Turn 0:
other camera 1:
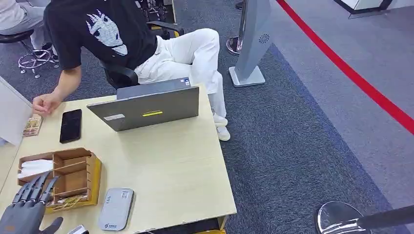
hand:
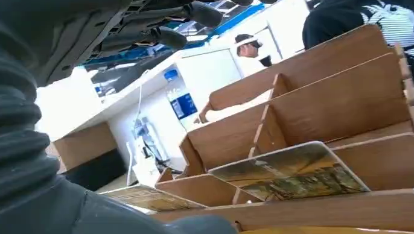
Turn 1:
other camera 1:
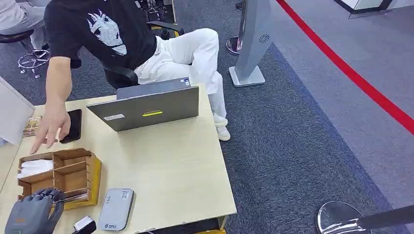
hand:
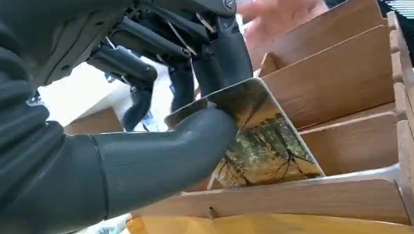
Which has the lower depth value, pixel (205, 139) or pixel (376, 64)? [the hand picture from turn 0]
pixel (376, 64)

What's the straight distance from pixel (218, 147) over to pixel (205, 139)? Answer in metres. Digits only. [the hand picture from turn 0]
0.016

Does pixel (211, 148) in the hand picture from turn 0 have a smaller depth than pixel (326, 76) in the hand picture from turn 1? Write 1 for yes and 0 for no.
0

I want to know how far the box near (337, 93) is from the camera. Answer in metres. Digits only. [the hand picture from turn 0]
0.220

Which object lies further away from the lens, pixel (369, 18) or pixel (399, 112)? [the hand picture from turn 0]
pixel (369, 18)

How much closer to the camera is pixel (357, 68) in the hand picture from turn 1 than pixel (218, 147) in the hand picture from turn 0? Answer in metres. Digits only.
0.078

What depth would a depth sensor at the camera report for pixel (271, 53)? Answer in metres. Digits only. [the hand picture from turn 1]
0.261

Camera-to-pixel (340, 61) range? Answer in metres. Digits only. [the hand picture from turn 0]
0.246

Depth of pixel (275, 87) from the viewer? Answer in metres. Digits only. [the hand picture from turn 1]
0.228

